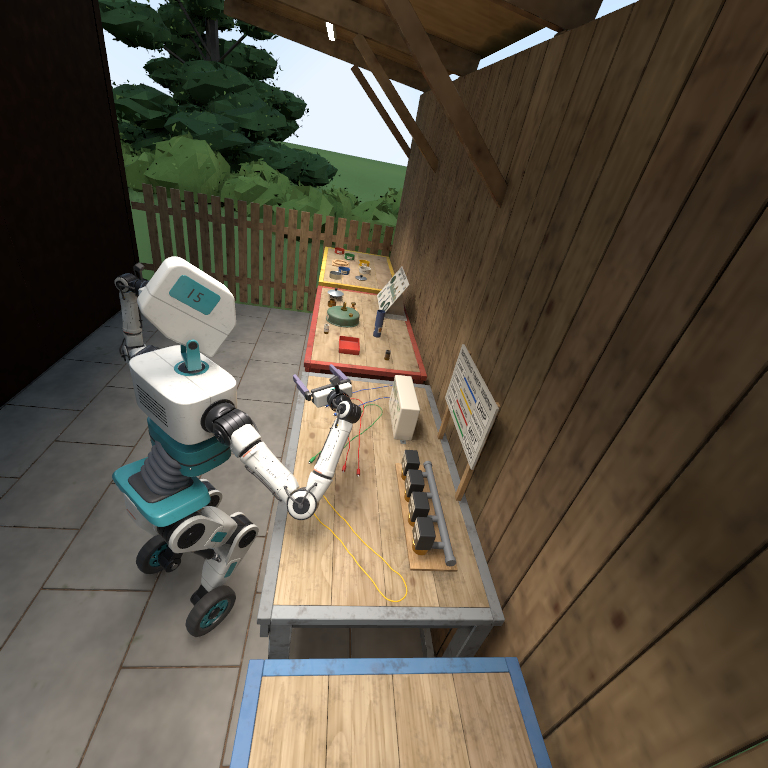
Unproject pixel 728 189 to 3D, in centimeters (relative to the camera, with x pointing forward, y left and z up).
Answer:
(62.9, -55.8, 31.5)

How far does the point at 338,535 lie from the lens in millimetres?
1228

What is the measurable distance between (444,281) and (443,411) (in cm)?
73.6

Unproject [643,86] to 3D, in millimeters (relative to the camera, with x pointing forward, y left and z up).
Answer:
(836, -558, 640)

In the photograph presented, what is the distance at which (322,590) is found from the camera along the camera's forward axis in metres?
1.075

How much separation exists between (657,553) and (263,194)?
9043 mm

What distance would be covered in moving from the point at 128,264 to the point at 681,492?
4.655 m

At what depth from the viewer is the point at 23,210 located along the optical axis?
251.7 centimetres

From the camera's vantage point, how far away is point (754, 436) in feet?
1.817

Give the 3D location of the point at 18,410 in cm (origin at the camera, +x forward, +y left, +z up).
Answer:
(250.9, 236.1, -17.1)

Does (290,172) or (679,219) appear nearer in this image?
(679,219)

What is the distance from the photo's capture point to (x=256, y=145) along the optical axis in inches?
356.79

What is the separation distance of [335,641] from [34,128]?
3579mm

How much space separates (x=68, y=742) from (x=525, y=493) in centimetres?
174.1

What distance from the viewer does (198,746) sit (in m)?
1.365

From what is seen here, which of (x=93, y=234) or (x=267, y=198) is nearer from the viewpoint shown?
(x=93, y=234)

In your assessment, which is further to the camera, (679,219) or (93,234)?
(93,234)

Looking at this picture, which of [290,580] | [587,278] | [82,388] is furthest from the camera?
[82,388]

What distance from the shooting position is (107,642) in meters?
1.568

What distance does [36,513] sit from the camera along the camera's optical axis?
6.433 feet

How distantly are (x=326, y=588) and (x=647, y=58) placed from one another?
4.861 ft

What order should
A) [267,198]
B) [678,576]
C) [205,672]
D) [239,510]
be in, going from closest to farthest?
[678,576] < [205,672] < [239,510] < [267,198]

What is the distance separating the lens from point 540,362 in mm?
1116
